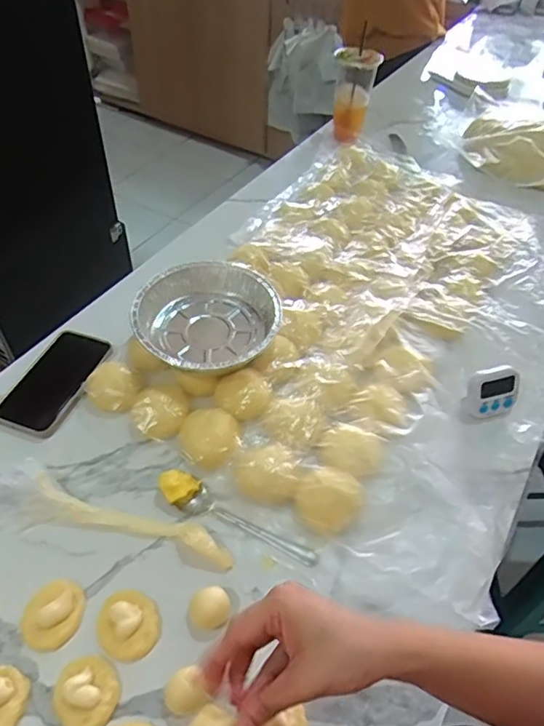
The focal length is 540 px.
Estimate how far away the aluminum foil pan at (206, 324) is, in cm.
66.5
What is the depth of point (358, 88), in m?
1.02
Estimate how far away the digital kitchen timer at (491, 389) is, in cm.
64.5
